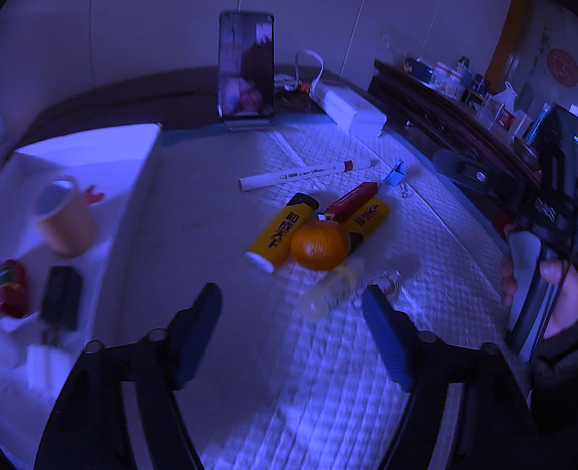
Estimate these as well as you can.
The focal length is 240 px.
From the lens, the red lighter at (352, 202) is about 20.7 centimeters away.
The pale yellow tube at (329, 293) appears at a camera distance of 14.5 centimeters.
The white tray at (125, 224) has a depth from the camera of 13.4 centimeters.
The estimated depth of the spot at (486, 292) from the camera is 18.7 centimeters.
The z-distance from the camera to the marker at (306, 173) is 23.5 centimeters.
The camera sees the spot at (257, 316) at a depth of 14.6 centimeters.
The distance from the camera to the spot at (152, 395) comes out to 4.6 centimeters.
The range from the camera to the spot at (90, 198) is 17.3 centimeters.
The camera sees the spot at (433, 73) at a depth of 56.3 centimeters.
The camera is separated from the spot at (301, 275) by 17.1 centimeters.
